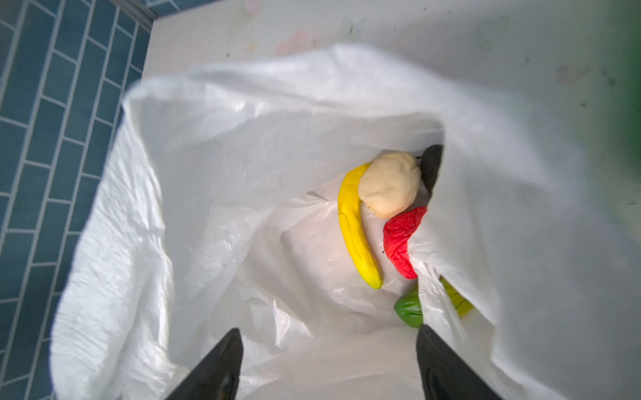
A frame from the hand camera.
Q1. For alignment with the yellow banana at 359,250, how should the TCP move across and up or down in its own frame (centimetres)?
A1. 4.5 cm to the right, 8.5 cm down

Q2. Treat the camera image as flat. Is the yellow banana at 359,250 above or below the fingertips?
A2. above

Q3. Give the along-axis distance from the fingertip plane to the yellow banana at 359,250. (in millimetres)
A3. 168 mm

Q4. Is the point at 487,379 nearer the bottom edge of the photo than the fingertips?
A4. yes

